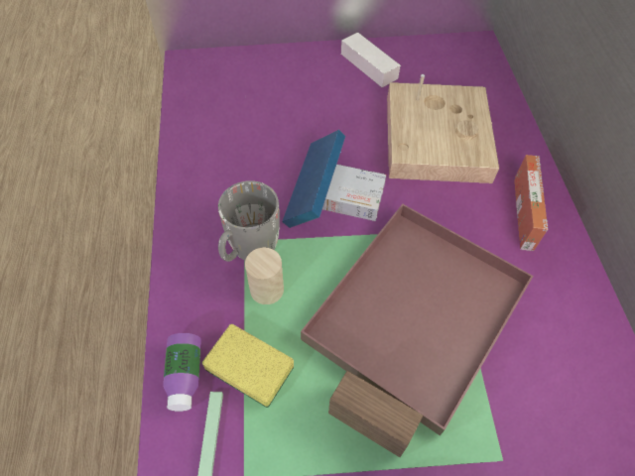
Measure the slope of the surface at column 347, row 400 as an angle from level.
Approximately 0°.
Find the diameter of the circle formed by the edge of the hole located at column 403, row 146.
Approximately 2 centimetres.
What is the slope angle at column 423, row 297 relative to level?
Approximately 0°.
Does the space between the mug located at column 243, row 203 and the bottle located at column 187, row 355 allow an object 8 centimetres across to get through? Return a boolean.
True
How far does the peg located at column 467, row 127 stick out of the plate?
Approximately 1 centimetre.
